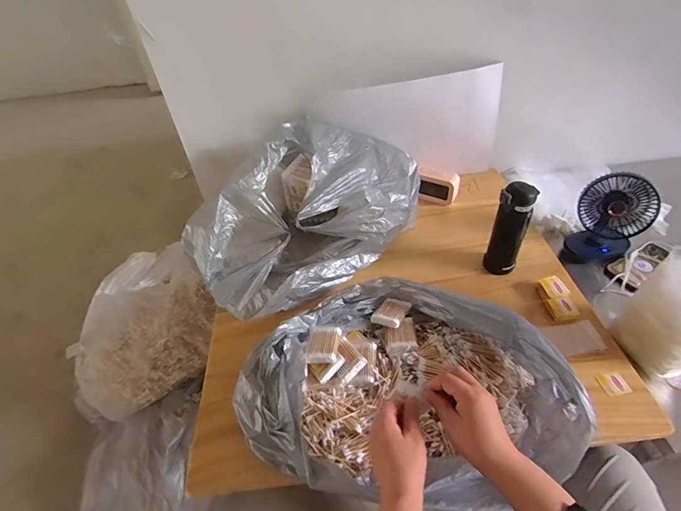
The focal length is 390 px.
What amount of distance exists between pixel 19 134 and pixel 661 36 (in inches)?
103.71

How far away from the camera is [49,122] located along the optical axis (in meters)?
2.03

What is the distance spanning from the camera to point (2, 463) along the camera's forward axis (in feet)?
3.77

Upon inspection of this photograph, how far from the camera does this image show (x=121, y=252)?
72.52 inches

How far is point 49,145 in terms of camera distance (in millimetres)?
2012

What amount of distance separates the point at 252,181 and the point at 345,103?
38.7 cm

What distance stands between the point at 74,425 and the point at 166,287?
1.955 feet

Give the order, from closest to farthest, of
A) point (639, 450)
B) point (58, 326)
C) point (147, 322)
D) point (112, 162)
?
point (639, 450)
point (147, 322)
point (58, 326)
point (112, 162)

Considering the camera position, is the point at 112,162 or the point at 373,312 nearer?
the point at 373,312

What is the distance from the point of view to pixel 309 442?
0.63 m

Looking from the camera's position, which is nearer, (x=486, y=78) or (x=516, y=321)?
(x=516, y=321)

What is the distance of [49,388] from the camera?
133.7 cm

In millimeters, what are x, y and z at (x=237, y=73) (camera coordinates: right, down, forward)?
(-258, -456, 980)

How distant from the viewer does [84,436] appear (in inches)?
47.64

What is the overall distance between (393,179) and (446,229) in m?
0.23

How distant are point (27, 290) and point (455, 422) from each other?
6.248 ft

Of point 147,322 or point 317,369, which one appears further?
point 147,322

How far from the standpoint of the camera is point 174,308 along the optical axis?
1.11 metres

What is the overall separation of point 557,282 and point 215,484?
0.74 metres

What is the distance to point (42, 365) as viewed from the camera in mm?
1412

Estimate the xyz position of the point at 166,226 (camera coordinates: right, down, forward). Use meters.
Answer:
(-0.857, -0.141, 1.925)

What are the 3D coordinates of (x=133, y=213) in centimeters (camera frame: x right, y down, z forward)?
(-104.4, -21.1, 197.0)

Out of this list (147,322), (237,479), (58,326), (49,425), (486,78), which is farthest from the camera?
(58,326)
